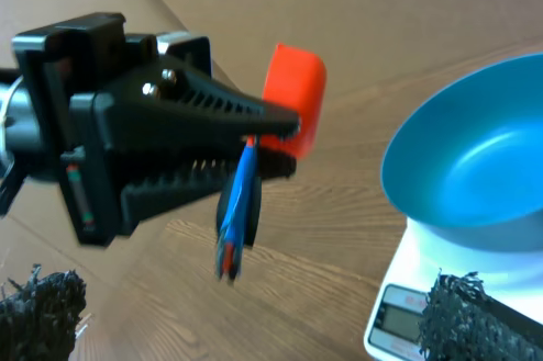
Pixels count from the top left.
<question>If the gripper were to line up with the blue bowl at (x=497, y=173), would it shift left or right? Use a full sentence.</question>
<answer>The blue bowl lies to the gripper's right.</answer>
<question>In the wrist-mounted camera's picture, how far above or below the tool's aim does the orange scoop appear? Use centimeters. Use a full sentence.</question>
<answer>The gripper's vertical error to the orange scoop, expressed in its own frame, is 3.4 centimeters up.</answer>
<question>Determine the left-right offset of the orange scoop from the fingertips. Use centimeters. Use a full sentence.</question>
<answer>Seen from the wrist camera, the orange scoop is offset from the fingertips by 1.7 centimeters to the right.</answer>
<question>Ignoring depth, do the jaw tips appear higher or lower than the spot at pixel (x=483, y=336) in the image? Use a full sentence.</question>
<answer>In the image, the jaw tips appear higher than the spot at pixel (x=483, y=336).</answer>
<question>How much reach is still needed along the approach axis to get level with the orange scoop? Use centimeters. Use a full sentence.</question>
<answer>For the fingertips to be even with the orange scoop, the arm must advance 9.7 centimeters.</answer>
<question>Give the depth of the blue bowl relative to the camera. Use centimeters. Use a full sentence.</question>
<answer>The camera is separated from the blue bowl by 30.5 centimeters.</answer>
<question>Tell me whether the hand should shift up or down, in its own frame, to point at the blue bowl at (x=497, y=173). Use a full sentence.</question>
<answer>In the tool frame, the vertical direction toward the blue bowl at (x=497, y=173) is down.</answer>
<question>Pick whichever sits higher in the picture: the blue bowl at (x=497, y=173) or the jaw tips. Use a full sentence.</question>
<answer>The blue bowl at (x=497, y=173) is higher in the picture.</answer>
